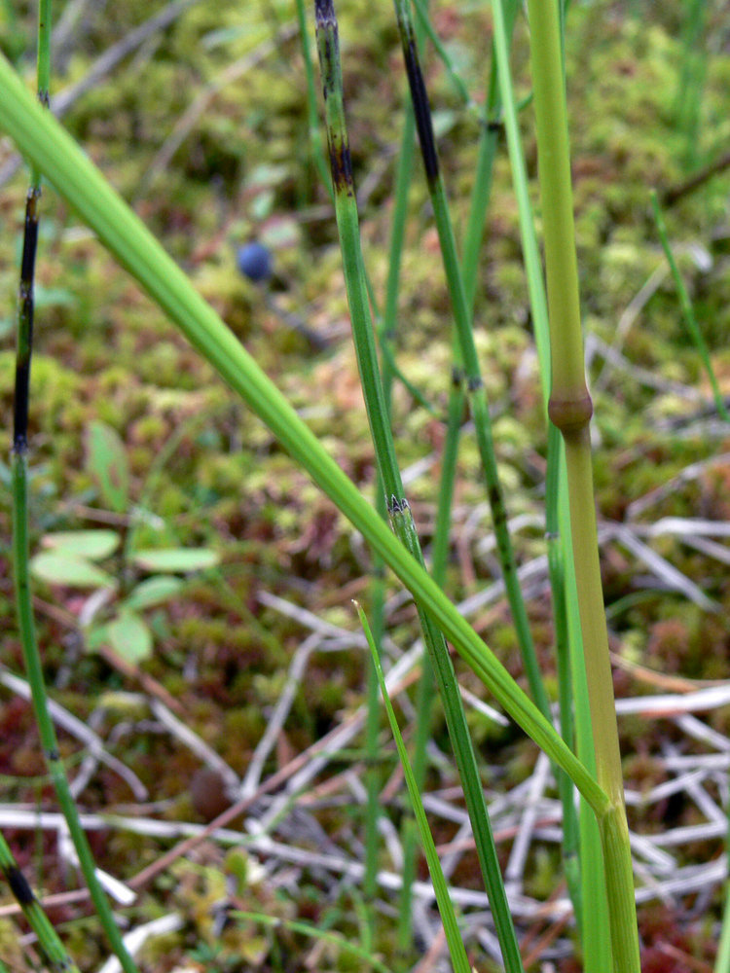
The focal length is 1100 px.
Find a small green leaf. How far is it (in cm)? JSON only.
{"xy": [108, 465], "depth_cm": 20.7}
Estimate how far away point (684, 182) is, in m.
0.27
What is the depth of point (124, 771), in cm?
19.3
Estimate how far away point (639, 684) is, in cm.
19.7
